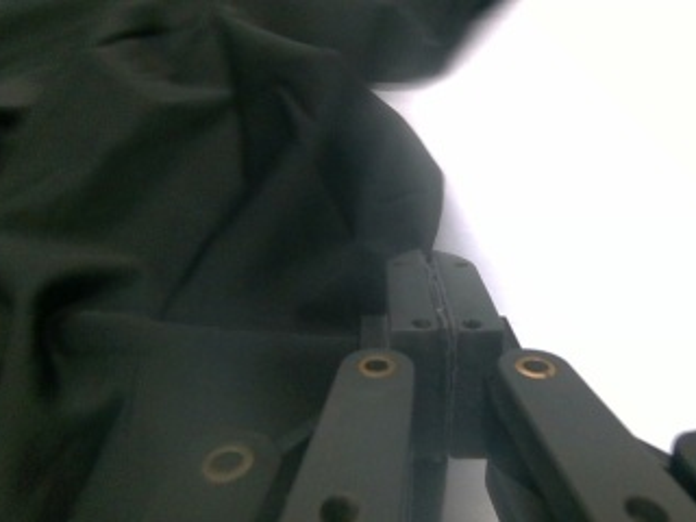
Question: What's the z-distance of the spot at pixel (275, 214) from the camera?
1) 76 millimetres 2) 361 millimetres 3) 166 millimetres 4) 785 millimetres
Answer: 3)

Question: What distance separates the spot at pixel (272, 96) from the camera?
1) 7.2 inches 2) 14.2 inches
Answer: 1)

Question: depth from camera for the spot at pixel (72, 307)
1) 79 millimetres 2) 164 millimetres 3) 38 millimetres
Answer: 2)

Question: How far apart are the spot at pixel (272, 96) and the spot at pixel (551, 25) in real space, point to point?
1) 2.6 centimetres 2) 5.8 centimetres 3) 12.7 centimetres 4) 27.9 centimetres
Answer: 3)

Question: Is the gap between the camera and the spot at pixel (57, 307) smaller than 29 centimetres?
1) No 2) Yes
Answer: 2)

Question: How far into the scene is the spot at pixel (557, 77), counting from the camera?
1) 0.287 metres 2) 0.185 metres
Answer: 2)

